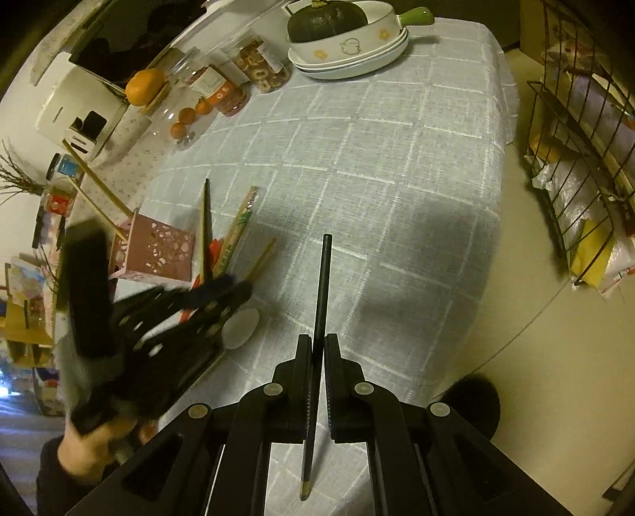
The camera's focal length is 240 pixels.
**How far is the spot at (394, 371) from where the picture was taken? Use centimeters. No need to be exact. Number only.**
17

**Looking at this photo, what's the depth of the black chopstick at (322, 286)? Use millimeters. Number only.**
133

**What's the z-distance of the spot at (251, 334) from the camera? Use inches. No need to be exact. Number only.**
9

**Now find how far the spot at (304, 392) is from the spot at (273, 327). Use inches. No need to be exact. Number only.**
6

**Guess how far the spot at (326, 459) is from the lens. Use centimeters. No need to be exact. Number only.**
18

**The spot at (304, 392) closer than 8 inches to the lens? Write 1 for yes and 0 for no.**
1

